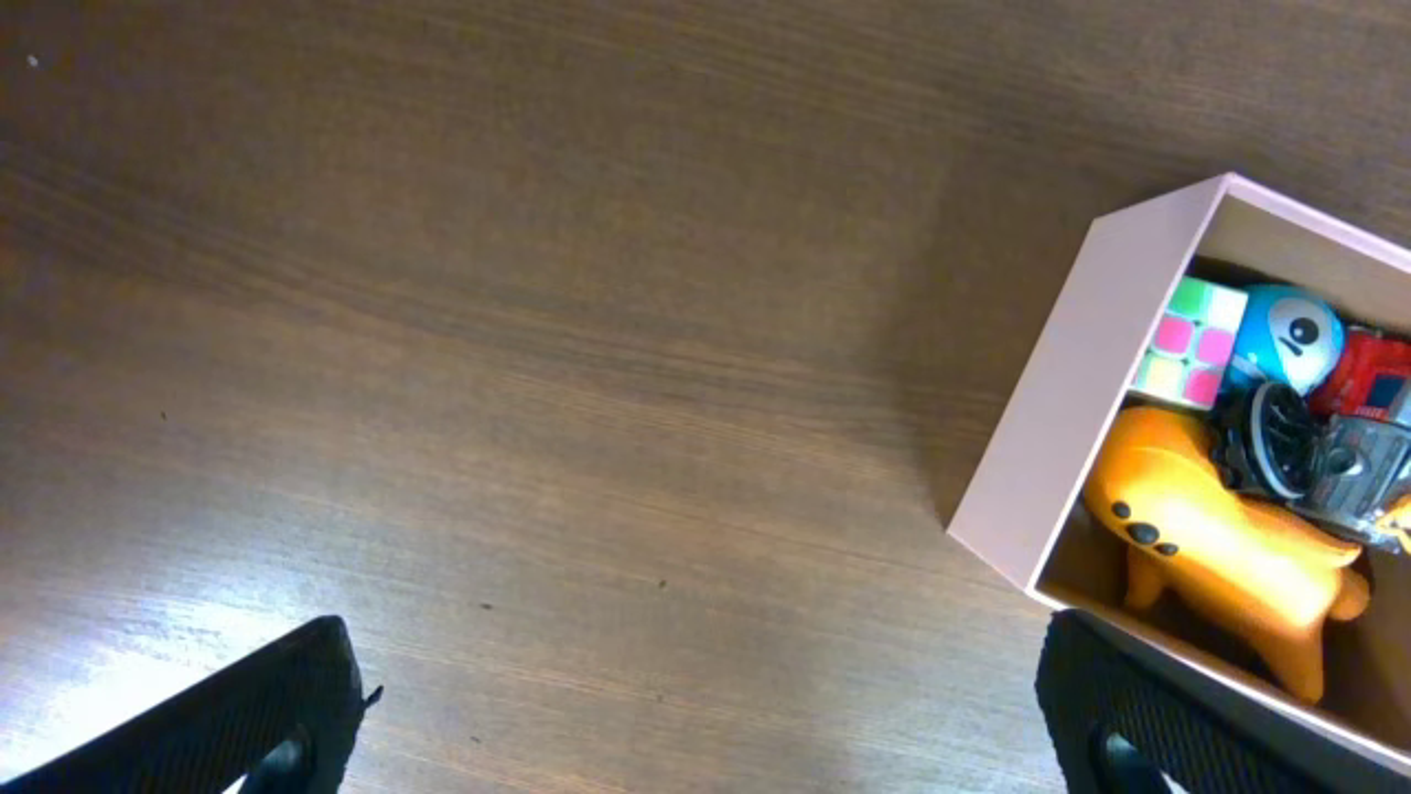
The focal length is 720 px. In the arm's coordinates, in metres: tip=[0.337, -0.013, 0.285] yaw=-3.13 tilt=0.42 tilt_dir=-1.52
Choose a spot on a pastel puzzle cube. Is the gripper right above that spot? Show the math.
Pastel puzzle cube: pixel (1193, 340)
Going straight down, the gripper lands at: (717, 442)
Error right in the image ≈ 0.221 m
Error up in the image ≈ 0.055 m
Image right, in the arm's axes = (cos(yaw), sin(yaw)) = (cos(-3.13), sin(-3.13)) = (-1.000, -0.012)
Image up, in the arm's axes = (-sin(yaw), cos(yaw)) = (0.012, -1.000)
Move = error right · image right + error up · image up = 0.221 · (-1.000, -0.012) + 0.055 · (0.012, -1.000) = (-0.220, -0.058) m
New position = tip + move = (0.337, -0.013) + (-0.220, -0.058) = (0.117, -0.071) m
Length of the move = √((-0.220)² + (-0.058)²) = 0.228 m
Lined up (within 0.02 m)? 0.228 ≥ 0.02, so no
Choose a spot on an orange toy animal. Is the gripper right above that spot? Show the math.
Orange toy animal: pixel (1222, 548)
Going straight down, the gripper lands at: (717, 442)
Error right in the image ≈ 0.232 m
Error up in the image ≈ -0.040 m
Image right, in the arm's axes = (cos(yaw), sin(yaw)) = (cos(-3.13), sin(-3.13)) = (-1.000, -0.012)
Image up, in the arm's axes = (-sin(yaw), cos(yaw)) = (0.012, -1.000)
Move = error right · image right + error up · image up = 0.232 · (-1.000, -0.012) + (-0.040) · (0.012, -1.000) = (-0.232, 0.037) m
New position = tip + move = (0.337, -0.013) + (-0.232, 0.037) = (0.105, 0.024) m
Length of the move = √((-0.232)² + 0.037²) = 0.235 m
Lined up (within 0.02 m)? 0.235 ≥ 0.02, so no
